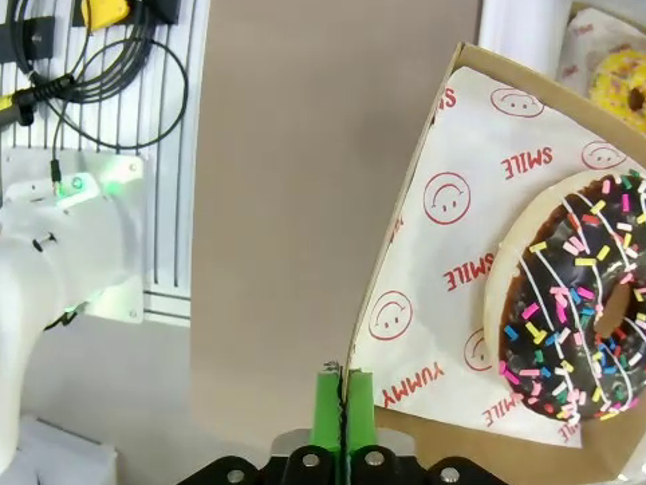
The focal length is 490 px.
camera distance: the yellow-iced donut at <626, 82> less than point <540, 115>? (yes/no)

no

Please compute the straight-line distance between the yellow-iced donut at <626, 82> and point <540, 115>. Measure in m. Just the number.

0.271

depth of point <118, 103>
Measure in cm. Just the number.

57.6

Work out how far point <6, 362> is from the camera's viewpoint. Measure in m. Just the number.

0.374

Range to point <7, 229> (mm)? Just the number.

477

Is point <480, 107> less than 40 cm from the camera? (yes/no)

yes

